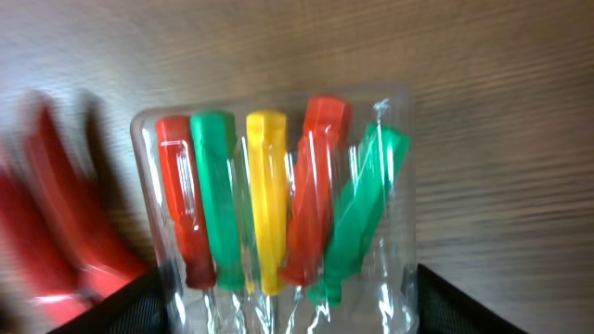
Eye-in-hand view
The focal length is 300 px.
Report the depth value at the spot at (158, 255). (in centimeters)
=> About 12.9cm from the camera.
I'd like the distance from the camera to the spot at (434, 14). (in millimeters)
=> It's 101mm away.
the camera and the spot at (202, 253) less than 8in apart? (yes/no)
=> Yes
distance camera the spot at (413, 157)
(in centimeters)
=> 10.9cm or so.
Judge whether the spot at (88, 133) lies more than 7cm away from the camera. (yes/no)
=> Yes
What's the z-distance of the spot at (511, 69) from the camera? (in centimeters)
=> I'd say 10.2cm.
